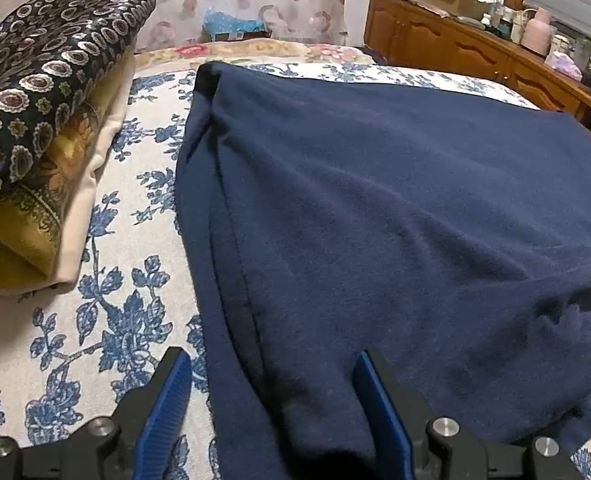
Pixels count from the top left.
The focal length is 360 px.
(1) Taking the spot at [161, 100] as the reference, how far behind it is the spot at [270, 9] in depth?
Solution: 150.3 cm
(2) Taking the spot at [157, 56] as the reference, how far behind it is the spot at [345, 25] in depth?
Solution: 84.6 cm
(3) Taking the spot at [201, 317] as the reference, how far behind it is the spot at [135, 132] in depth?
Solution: 10.0 cm
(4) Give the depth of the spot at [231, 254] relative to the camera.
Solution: 14.9 cm
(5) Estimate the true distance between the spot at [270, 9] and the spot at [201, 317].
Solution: 213.6 cm
